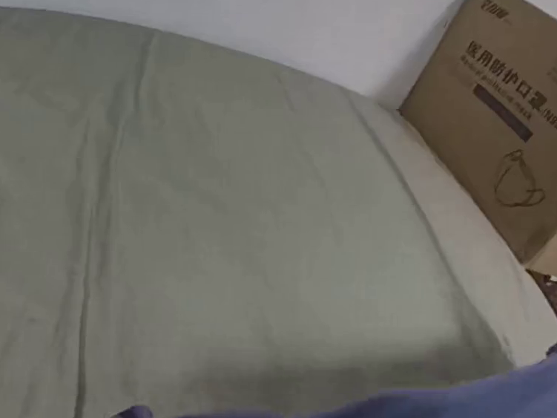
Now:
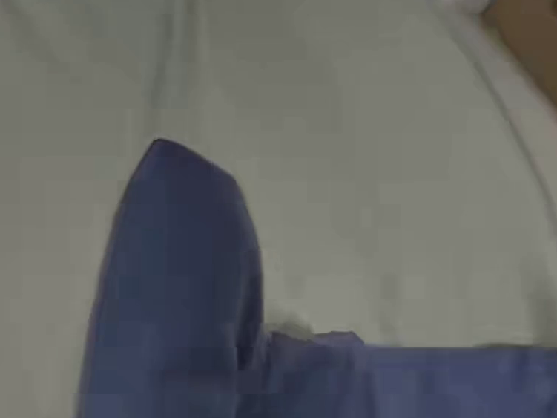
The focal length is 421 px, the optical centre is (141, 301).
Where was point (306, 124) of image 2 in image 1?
[220, 315]
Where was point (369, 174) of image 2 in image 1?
[285, 376]
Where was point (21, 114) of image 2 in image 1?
out of view
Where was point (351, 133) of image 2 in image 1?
[267, 321]
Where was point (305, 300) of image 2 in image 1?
out of view
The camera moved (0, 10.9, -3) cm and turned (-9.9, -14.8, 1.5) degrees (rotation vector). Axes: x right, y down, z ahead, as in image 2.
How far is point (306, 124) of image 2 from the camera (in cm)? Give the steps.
Match in image 1: (220, 315)
Lens distortion: too large to triangulate
Depth ≈ 33.3 cm
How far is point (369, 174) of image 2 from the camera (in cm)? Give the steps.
Match in image 1: (285, 376)
Lens distortion: too large to triangulate
Depth ≈ 31.0 cm
